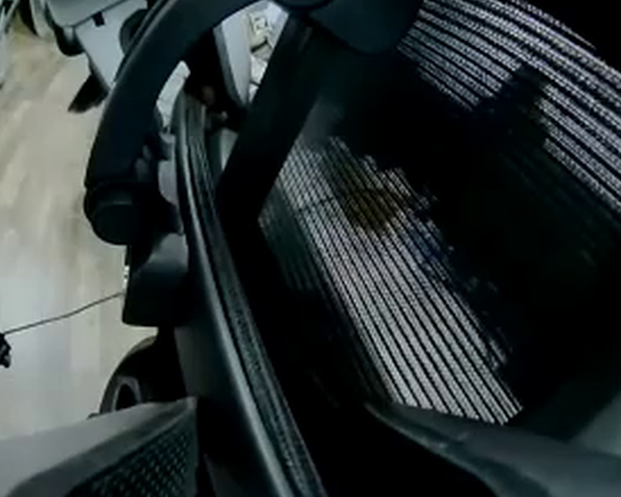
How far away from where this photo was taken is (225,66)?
211 mm

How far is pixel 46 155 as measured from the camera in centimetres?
137.1

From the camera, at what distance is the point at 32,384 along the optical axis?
30.31 inches

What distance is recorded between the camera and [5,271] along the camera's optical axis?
92.1cm

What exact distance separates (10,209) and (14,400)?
779mm

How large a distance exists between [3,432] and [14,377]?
0.532 feet

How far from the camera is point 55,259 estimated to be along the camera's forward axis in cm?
107.5

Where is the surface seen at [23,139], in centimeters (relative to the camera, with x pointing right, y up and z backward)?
(-143.7, 53.7, -134.4)

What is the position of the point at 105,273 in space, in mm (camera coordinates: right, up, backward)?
(-776, -102, -1174)

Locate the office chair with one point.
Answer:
[468, 212]

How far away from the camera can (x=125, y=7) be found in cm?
17.1

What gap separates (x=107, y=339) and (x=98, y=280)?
249 mm

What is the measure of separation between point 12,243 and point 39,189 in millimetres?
347

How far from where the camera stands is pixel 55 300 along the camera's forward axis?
979 mm

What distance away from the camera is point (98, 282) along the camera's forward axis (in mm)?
1130
